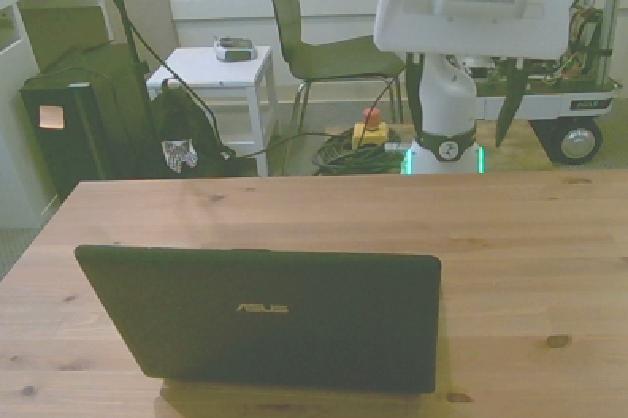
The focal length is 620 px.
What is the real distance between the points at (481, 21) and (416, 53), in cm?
7.2
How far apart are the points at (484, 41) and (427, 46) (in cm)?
5.8
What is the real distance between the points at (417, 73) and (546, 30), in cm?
13.5
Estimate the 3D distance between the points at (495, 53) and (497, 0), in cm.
5.1
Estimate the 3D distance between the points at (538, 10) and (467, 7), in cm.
7.1
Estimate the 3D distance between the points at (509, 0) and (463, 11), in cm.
4.6
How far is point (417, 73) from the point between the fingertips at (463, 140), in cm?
9.3
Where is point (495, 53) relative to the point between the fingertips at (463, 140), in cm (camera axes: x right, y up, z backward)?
2.3, 8.2, 5.5
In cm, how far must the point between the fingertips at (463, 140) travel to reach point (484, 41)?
11.0
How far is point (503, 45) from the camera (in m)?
0.632
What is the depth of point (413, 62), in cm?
65.2
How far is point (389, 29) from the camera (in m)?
0.632
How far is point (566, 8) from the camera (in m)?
0.615
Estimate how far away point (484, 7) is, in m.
0.622
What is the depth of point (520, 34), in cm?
62.7
